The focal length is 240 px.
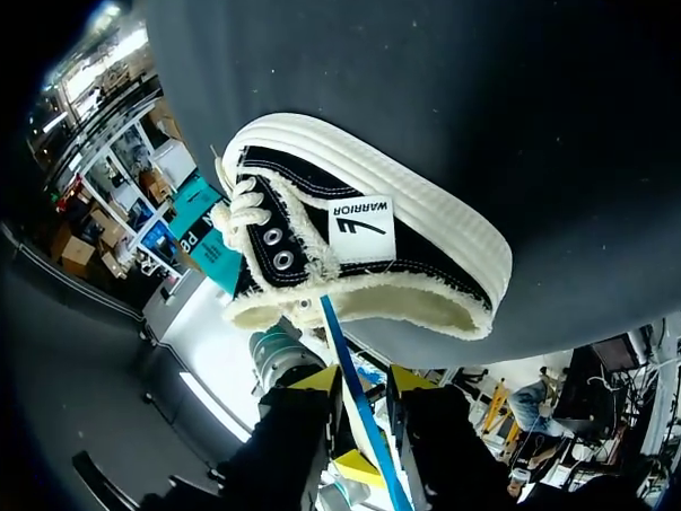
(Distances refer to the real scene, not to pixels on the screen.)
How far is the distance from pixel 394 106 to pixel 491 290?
4.31 inches

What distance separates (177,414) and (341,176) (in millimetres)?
3570

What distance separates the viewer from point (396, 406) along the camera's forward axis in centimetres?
7.3

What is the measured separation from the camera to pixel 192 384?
7.609 ft

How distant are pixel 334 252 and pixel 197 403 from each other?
133.83 inches

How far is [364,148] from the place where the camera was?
13.2 cm

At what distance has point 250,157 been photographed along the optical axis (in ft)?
0.508

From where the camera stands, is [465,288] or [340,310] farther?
[340,310]

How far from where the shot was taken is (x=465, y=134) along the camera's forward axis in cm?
9.1

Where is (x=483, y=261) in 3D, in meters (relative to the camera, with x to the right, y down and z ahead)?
(0.071, 0.002, 0.103)

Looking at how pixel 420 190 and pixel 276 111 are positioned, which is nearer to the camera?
pixel 420 190

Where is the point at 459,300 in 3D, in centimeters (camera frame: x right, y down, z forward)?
(5.8, 2.1, 10.4)

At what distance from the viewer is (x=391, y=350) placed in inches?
20.62

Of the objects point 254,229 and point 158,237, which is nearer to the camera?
point 254,229

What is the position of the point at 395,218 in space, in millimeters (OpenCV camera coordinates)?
(27, -18, 114)

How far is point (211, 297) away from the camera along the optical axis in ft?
10.716

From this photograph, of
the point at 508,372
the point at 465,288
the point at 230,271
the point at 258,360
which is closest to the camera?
the point at 465,288

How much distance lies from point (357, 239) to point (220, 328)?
11.811ft

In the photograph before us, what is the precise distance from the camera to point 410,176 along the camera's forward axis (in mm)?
122

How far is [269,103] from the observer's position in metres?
0.163

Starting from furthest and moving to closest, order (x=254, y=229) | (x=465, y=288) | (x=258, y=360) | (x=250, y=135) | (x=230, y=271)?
(x=230, y=271) > (x=258, y=360) > (x=250, y=135) > (x=254, y=229) > (x=465, y=288)

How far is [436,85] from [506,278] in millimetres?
108

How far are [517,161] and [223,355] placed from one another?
3584 mm
